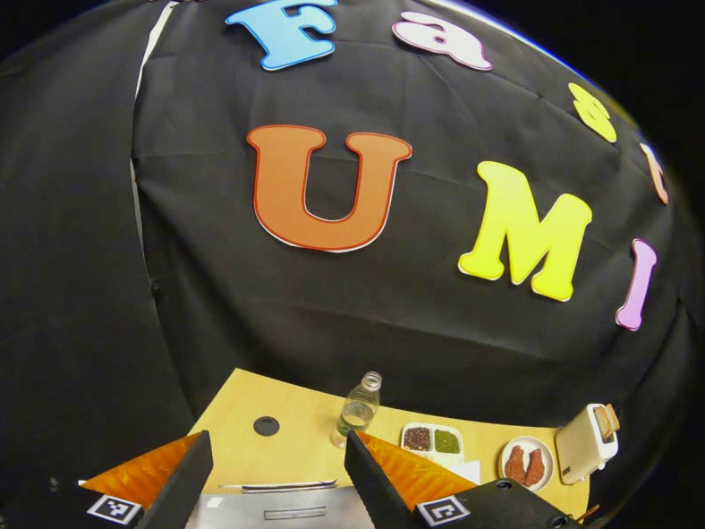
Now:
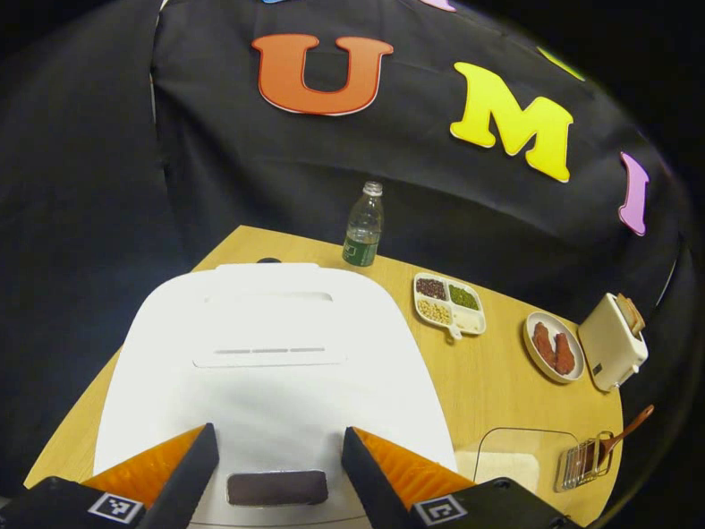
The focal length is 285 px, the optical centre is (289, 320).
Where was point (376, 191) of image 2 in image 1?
[376, 380]
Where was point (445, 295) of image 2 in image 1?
[430, 444]
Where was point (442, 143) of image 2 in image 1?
[447, 281]
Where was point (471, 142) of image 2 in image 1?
[477, 277]
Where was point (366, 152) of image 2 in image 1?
[367, 295]
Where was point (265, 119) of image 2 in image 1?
[261, 250]
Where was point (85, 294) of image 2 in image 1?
[84, 420]
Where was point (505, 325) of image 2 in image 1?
[483, 459]
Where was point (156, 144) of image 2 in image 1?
[145, 267]
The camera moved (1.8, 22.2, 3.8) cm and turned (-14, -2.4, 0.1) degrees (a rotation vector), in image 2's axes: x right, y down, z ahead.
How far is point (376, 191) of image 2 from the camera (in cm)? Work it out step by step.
In image 1: (376, 380)
Lens distortion: too large to triangulate
Depth ≈ 37.7 cm
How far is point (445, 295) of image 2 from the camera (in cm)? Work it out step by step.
In image 1: (430, 444)
Lens distortion: too large to triangulate
Depth ≈ 47.5 cm
